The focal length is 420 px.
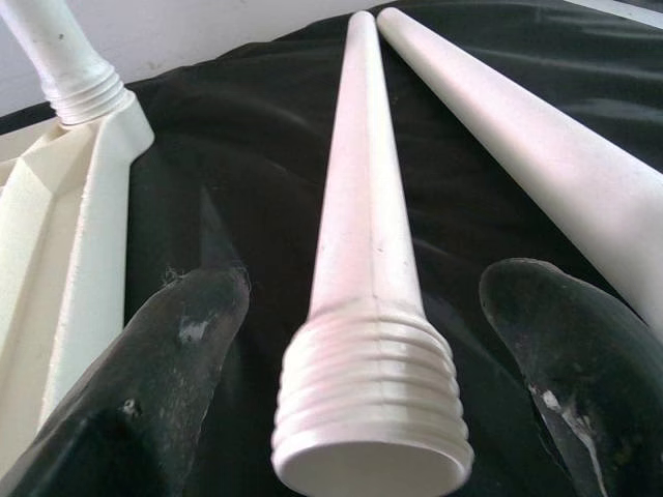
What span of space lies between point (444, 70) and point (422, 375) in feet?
0.72

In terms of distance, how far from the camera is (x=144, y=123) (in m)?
0.33

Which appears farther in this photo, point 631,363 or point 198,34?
point 198,34

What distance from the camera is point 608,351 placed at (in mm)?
64

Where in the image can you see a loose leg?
[357, 260]

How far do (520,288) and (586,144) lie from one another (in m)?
0.11

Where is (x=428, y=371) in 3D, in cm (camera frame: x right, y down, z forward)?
(2.2, 2.8, 9.2)

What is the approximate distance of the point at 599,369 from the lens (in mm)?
64

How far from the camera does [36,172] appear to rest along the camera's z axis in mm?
285

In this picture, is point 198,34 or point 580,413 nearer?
point 580,413

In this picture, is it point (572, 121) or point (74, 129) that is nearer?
point (572, 121)

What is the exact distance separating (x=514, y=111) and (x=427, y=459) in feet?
0.55

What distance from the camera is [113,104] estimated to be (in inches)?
12.06

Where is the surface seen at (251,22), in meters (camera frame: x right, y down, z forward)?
(-0.091, -0.254, 0.477)

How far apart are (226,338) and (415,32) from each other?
0.32 m

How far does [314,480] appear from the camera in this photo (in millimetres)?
87

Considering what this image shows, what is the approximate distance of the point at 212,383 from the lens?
0.08m

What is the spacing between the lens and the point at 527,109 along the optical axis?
0.19 metres
